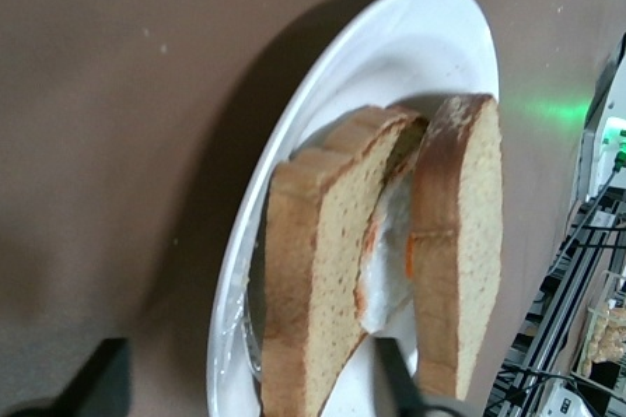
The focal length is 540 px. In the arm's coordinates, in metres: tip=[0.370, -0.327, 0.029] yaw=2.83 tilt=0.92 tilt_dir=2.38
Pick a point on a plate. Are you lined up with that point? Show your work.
Plate: at (426, 44)
Going straight down, the gripper lands at: (178, 311)
Gap right in the picture: about 0.128 m
Gap up in the picture: about 0.070 m
Picture right, in the arm's axes = (cos(yaw), sin(yaw)) = (cos(2.83), sin(2.83)) = (-0.952, 0.307)
Picture up, in the arm's axes = (-sin(yaw), cos(yaw)) = (-0.307, -0.952)
Move = gap right * picture right + gap up * picture up = 0.128 * (-0.952, 0.307) + 0.070 * (-0.307, -0.952) = (-0.143, -0.027) m
Target = tip + move = (0.370, -0.327) + (-0.143, -0.027) = (0.227, -0.354) m
Length of the move = sqrt((-0.143)^2 + (-0.027)^2) = 0.146 m
Lined up (within 0.02 m)? 0.146 >= 0.02, so no
